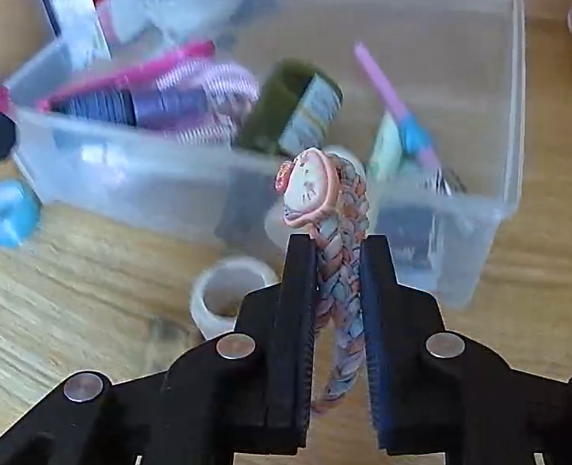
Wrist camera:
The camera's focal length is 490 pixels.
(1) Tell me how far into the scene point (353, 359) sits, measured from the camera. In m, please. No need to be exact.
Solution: Around 0.13 meters
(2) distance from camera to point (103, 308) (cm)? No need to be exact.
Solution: Around 23 centimeters
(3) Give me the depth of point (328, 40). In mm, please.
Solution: Around 295 millimeters
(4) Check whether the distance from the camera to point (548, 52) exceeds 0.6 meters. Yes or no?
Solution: No
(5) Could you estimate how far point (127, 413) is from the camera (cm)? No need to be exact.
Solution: Around 8 centimeters
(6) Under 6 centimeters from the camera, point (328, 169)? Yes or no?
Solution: No
